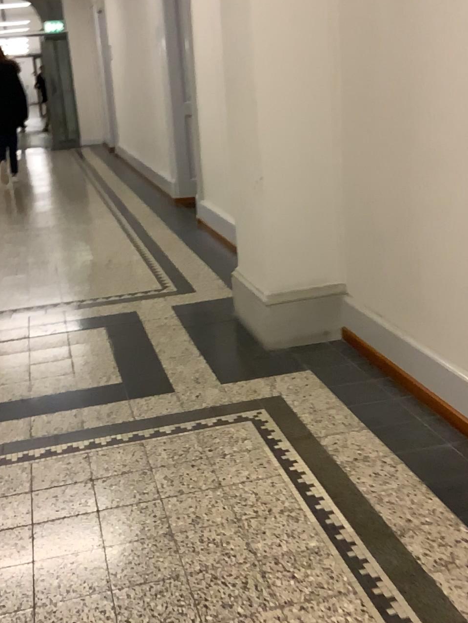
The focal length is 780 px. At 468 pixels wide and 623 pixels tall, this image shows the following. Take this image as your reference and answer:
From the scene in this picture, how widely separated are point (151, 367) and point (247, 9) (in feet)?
5.36

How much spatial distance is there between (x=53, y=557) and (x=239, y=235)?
5.98 feet

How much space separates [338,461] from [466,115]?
1.21 metres

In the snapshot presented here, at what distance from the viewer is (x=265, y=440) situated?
9.33 feet

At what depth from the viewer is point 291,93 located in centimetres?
340

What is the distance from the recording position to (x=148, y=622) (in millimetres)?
1956

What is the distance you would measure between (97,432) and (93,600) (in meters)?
1.00

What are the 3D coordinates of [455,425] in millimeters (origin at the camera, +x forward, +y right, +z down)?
(2824, 783, 402)

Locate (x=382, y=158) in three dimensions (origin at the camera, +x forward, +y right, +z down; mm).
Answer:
(3158, 602, -621)

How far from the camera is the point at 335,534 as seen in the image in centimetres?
224

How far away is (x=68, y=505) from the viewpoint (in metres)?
2.50

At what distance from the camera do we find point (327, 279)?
12.3 ft

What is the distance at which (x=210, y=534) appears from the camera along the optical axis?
2.30 metres

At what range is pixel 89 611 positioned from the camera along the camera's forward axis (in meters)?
2.01

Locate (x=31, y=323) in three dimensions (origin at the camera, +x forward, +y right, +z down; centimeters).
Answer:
(418, -110, 6)

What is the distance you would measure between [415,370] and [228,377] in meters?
0.79

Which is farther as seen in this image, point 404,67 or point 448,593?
point 404,67

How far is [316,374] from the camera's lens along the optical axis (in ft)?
11.0

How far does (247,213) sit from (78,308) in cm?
130
